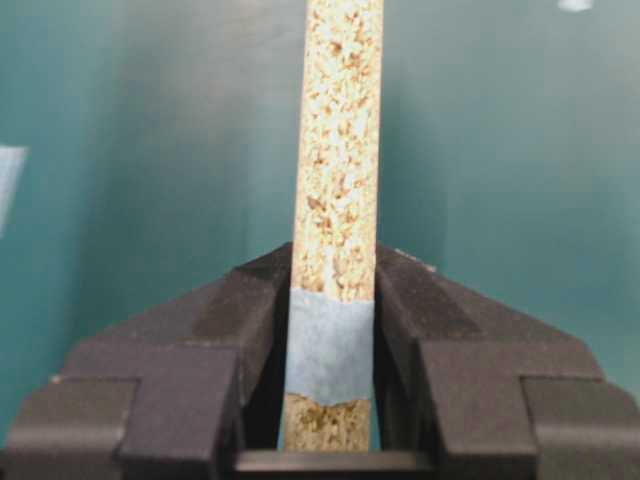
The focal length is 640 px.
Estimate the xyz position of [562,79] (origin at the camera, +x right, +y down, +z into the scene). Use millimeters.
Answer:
(86, -53, 215)

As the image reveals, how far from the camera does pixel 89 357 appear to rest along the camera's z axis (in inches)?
3.03

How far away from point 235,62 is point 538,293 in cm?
12.6

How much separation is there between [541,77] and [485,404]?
0.17 m

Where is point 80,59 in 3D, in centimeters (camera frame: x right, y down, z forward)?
(-8.0, -6.2, 22.3)

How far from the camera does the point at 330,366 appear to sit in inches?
4.44

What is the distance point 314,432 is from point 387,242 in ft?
0.32

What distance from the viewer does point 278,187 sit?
208 millimetres

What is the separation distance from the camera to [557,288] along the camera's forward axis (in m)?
0.20

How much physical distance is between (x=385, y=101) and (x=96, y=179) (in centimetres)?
10.0

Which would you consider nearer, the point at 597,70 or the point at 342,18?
the point at 342,18

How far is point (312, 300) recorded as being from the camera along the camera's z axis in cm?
11.5

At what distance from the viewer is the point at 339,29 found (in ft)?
0.40

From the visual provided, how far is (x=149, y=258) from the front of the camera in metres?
0.20

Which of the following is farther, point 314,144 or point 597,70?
point 597,70

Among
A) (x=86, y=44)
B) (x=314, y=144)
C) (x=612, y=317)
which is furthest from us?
(x=86, y=44)

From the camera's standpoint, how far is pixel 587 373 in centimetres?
7.4

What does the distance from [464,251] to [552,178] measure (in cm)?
3.9

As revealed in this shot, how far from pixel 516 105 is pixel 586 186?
0.04 m

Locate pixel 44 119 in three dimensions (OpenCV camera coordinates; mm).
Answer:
(-90, -40, 217)

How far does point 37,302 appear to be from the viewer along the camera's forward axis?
7.82 inches

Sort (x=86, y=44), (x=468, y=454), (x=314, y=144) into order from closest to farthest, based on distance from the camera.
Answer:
1. (x=468, y=454)
2. (x=314, y=144)
3. (x=86, y=44)
